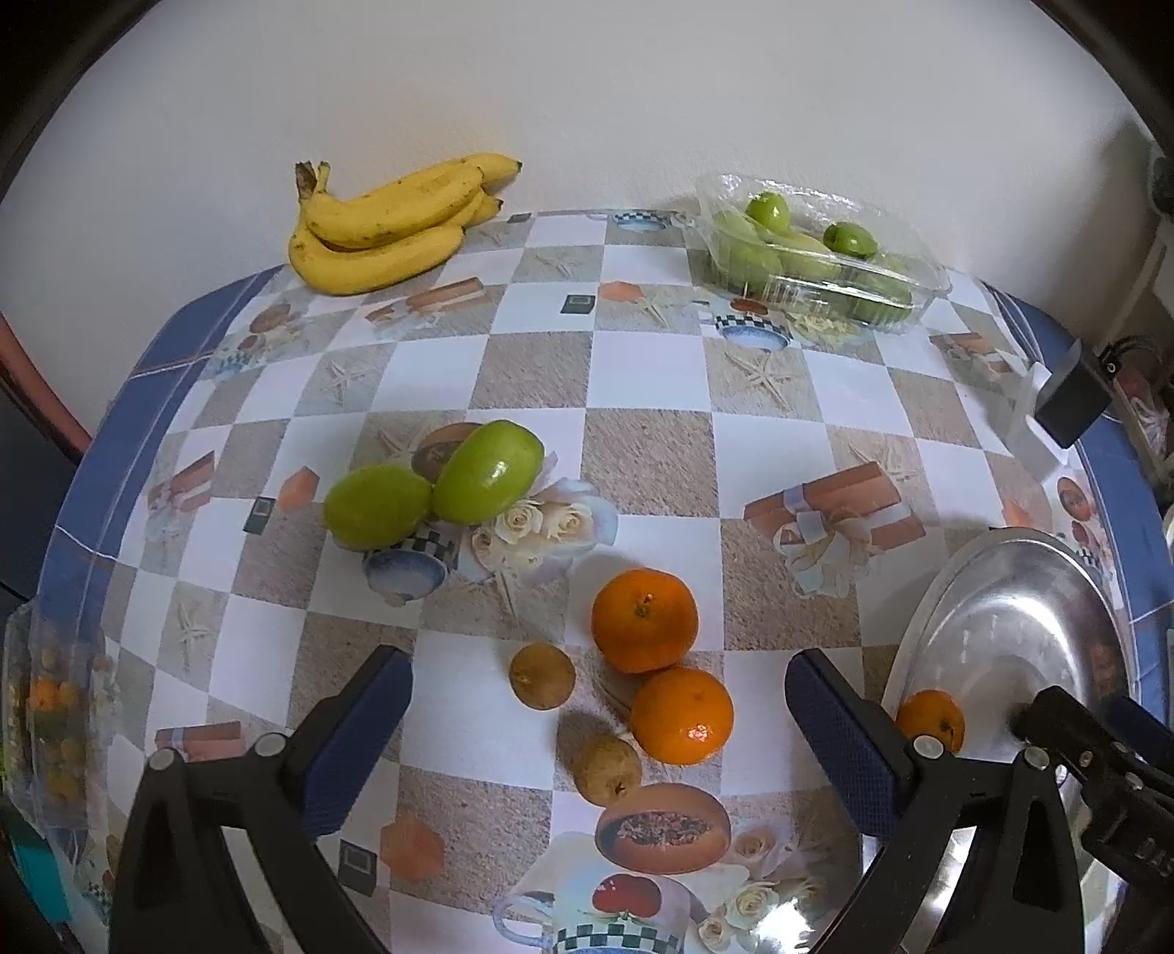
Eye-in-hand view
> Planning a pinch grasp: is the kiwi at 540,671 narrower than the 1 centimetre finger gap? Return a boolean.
false
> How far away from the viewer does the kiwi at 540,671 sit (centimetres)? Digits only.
15.3
